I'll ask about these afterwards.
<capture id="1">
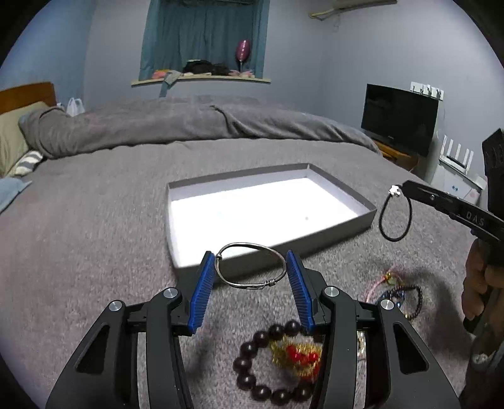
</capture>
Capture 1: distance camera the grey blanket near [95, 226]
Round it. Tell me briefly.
The depth is 0.24 metres.
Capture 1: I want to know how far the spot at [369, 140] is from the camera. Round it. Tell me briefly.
Depth: 0.81 metres.
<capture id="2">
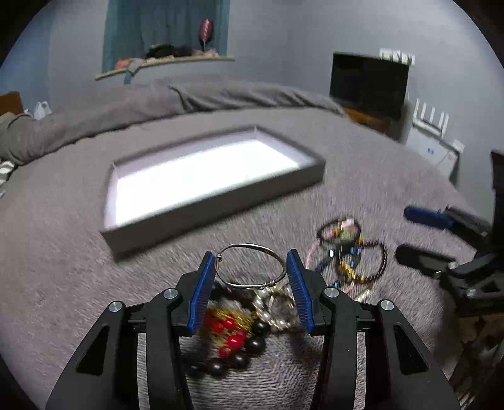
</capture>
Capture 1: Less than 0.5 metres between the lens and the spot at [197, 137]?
no
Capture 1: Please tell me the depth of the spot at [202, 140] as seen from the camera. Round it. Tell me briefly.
It's about 0.67 metres away.
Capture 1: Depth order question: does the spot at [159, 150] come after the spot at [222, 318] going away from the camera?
yes
